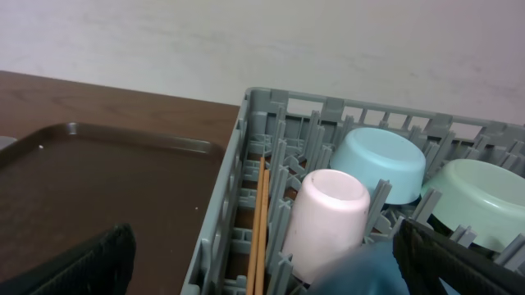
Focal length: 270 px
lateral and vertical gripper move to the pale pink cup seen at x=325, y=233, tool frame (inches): 2.0 to the right, then 3.1 down
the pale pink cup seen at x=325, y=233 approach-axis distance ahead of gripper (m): 0.091
